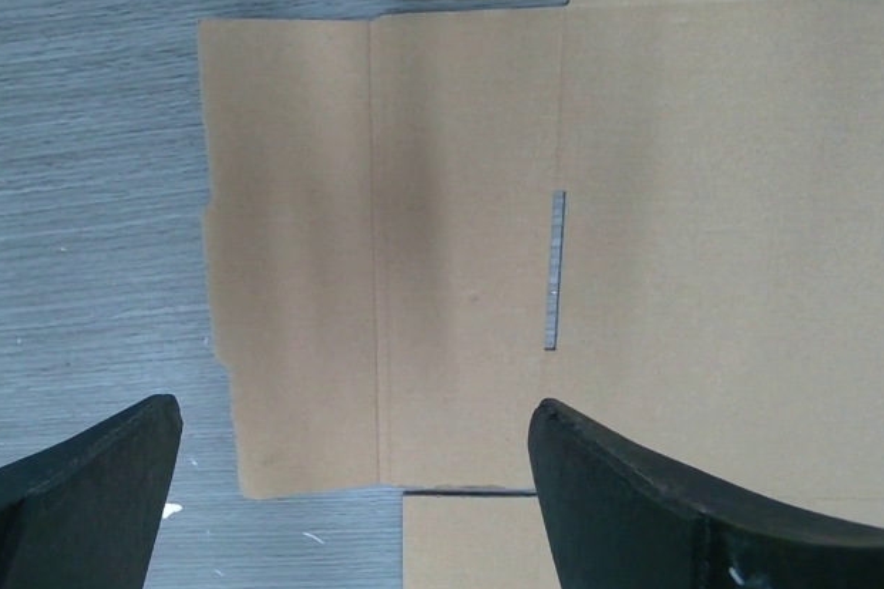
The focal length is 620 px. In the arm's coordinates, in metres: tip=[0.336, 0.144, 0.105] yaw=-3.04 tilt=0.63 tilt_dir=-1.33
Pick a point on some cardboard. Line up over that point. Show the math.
Cardboard: at (739, 118)
Spot straight below the gripper: (376, 325)
Error right in the image ≈ 0.123 m
Error up in the image ≈ 0.076 m
Image right, in the arm's axes = (cos(yaw), sin(yaw)) = (cos(-3.04), sin(-3.04)) = (-0.995, -0.101)
Image up, in the arm's axes = (-sin(yaw), cos(yaw)) = (0.101, -0.995)
Move = error right × image right + error up × image up = 0.123 × (-0.995, -0.101) + 0.076 × (0.101, -0.995) = (-0.115, -0.088) m
Target = tip + move = (0.336, 0.144) + (-0.115, -0.088) = (0.221, 0.056) m
Distance to move = √((-0.115)² + (-0.088)²) = 0.145 m
Lined up to begin with (within 0.02 m)? 0.145 ≥ 0.02, so no
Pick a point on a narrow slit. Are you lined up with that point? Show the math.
Narrow slit: at (558, 194)
Spot straight below the gripper: (376, 325)
Error right in the image ≈ 0.065 m
Error up in the image ≈ 0.050 m
Image right, in the arm's axes = (cos(yaw), sin(yaw)) = (cos(-3.04), sin(-3.04)) = (-0.995, -0.101)
Image up, in the arm's axes = (-sin(yaw), cos(yaw)) = (0.101, -0.995)
Move = error right × image right + error up × image up = 0.065 × (-0.995, -0.101) + 0.050 × (0.101, -0.995) = (-0.060, -0.056) m
Target = tip + move = (0.336, 0.144) + (-0.060, -0.056) = (0.276, 0.088) m
Distance to move = √((-0.060)² + (-0.056)²) = 0.082 m
Lined up (within 0.02 m)? 0.082 ≥ 0.02, so no
